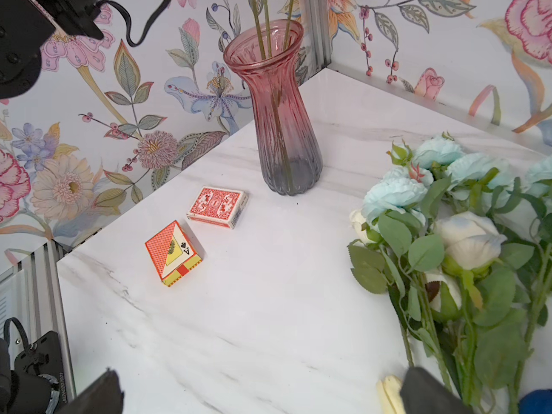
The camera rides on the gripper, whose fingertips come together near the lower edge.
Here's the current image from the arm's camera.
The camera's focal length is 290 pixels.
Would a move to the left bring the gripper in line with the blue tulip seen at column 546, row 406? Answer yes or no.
no
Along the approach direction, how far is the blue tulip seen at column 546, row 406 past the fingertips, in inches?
3.6 in more.
